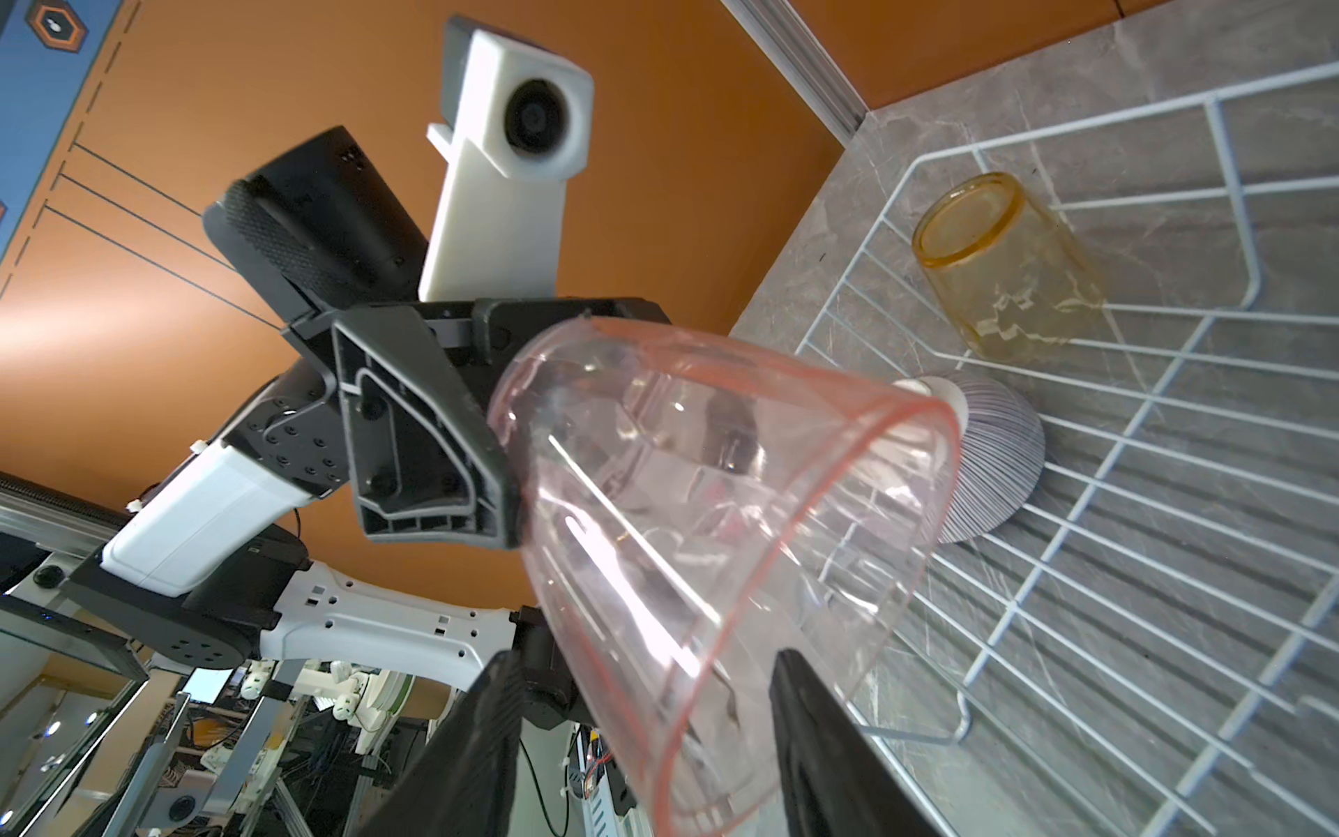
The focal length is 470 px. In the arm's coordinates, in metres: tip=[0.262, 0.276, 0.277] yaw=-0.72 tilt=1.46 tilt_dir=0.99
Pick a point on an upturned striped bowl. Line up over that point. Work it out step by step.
Upturned striped bowl: pixel (992, 464)
Going straight down, the gripper lands at: (648, 673)
Gap right in the picture ≈ 0.058 m
Gap up in the picture ≈ 0.146 m
Picture right, in the arm's axes = (cos(yaw), sin(yaw)) = (cos(-0.72), sin(-0.72)) = (0.752, -0.659)
Picture up, in the arm's axes = (-sin(yaw), cos(yaw)) = (0.659, 0.752)
Move = gap right * picture right + gap up * picture up = 0.058 * (0.752, -0.659) + 0.146 * (0.659, 0.752) = (0.140, 0.072) m
Target = tip + move = (0.262, 0.276) + (0.140, 0.072) = (0.402, 0.348) m
Distance to move = sqrt(0.140^2 + 0.072^2) = 0.157 m
Lined up before the move (within 0.02 m)? 0.157 >= 0.02, so no
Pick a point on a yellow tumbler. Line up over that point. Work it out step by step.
Yellow tumbler: pixel (1006, 274)
Going straight down, the gripper lands at: (648, 673)
Gap right in the picture ≈ 0.128 m
Gap up in the picture ≈ 0.217 m
Picture right, in the arm's axes = (cos(yaw), sin(yaw)) = (cos(-0.72), sin(-0.72)) = (0.752, -0.659)
Picture up, in the arm's axes = (-sin(yaw), cos(yaw)) = (0.659, 0.752)
Move = gap right * picture right + gap up * picture up = 0.128 * (0.752, -0.659) + 0.217 * (0.659, 0.752) = (0.239, 0.079) m
Target = tip + move = (0.262, 0.276) + (0.239, 0.079) = (0.501, 0.355) m
Distance to move = sqrt(0.239^2 + 0.079^2) = 0.252 m
Lined up before the move (within 0.02 m)? 0.252 >= 0.02, so no
